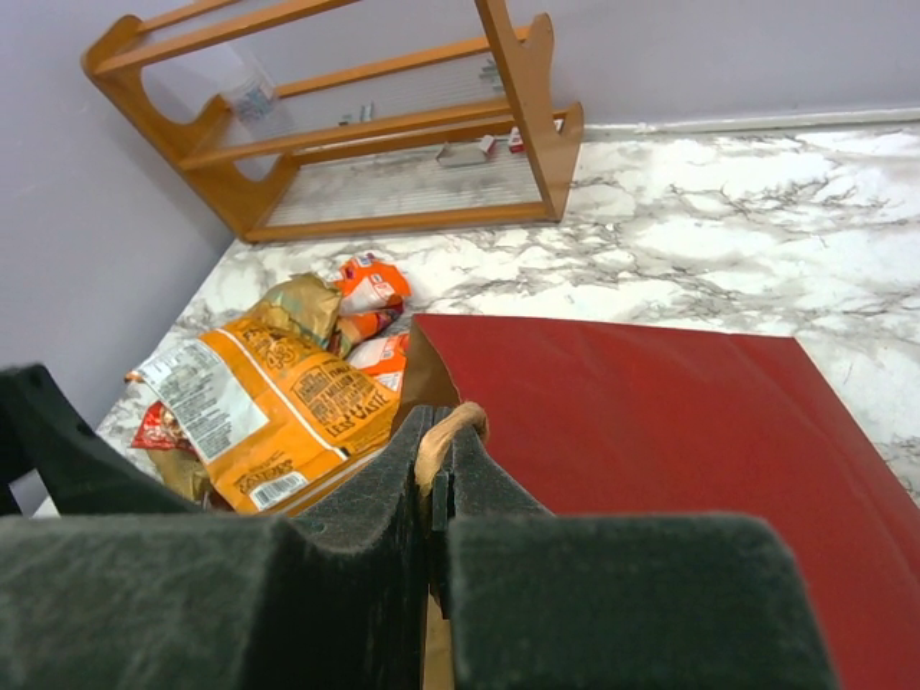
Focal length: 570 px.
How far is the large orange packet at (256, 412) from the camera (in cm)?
49.5
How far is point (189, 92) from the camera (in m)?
0.765
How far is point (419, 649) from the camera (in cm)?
7.5
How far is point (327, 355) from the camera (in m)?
0.546
